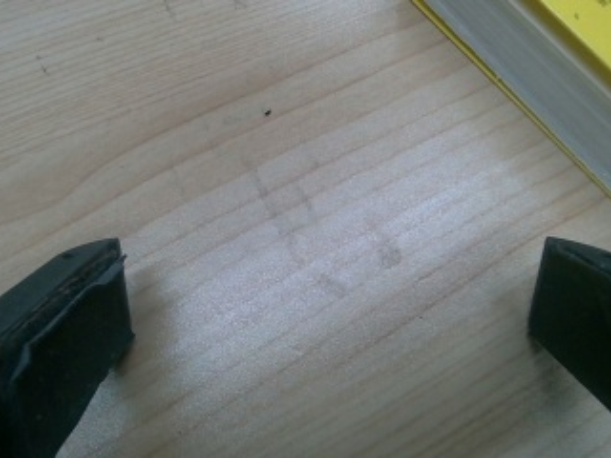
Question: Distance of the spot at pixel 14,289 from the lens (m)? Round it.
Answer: 0.06 m

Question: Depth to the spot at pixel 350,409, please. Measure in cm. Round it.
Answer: 9 cm

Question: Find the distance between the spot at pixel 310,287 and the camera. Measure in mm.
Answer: 101 mm

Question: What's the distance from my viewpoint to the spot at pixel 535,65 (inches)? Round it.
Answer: 4 in

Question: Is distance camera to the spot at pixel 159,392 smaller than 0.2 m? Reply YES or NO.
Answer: YES

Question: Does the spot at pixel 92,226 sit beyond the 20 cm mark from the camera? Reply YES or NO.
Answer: NO

